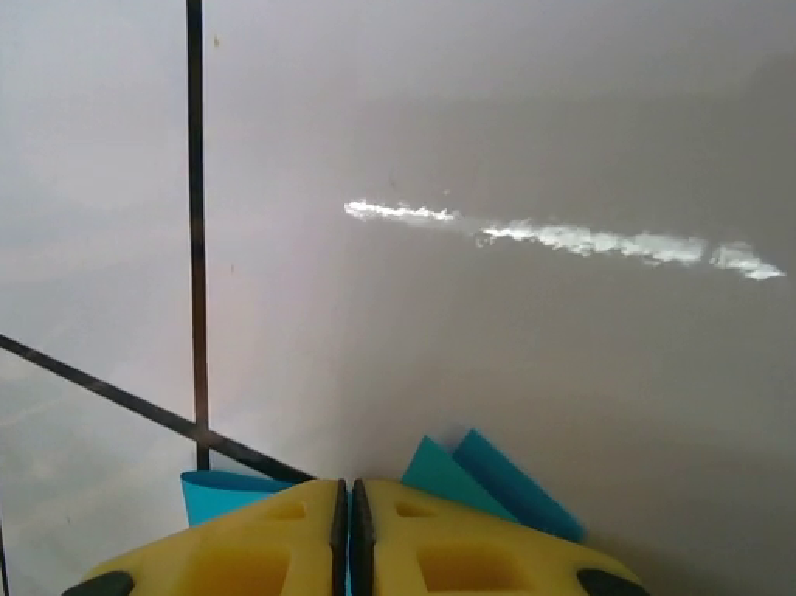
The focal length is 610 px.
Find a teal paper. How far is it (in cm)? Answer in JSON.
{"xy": [436, 474], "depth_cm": 8.3}
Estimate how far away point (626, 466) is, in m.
0.069
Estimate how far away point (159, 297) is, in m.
0.118
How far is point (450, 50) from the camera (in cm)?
7.4
